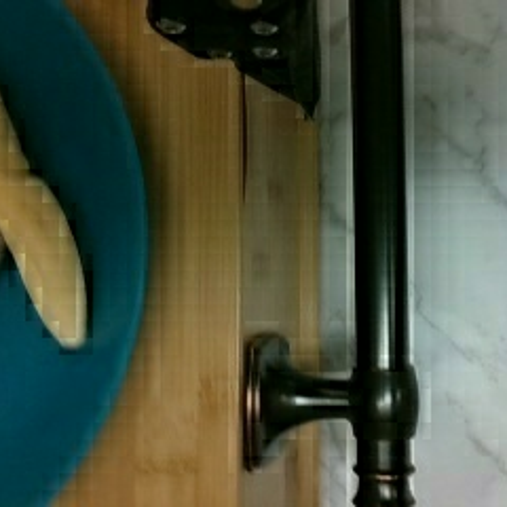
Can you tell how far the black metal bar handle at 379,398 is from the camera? 250mm
